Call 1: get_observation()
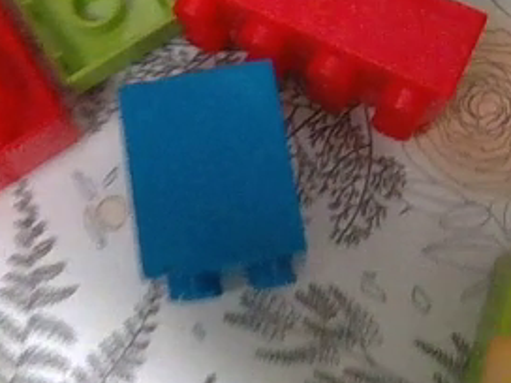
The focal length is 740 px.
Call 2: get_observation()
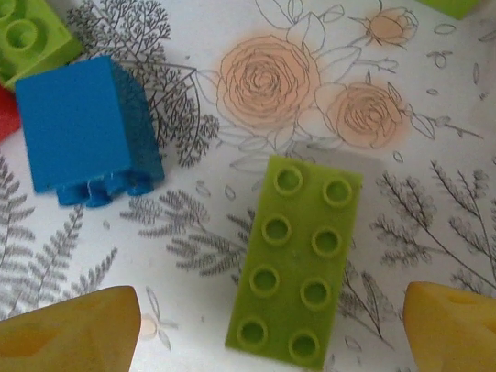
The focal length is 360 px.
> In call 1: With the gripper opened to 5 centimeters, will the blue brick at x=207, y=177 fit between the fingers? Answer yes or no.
yes
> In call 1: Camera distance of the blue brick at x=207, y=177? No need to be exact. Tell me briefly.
Estimated at 14 centimeters.
